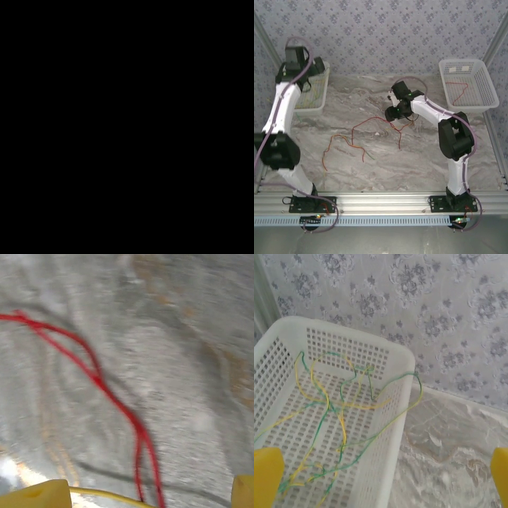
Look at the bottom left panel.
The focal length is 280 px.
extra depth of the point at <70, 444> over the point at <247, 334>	3cm
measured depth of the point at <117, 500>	16cm
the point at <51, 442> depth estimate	17cm
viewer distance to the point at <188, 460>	15cm
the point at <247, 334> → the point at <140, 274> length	7cm
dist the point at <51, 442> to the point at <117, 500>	5cm
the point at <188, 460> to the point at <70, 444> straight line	7cm
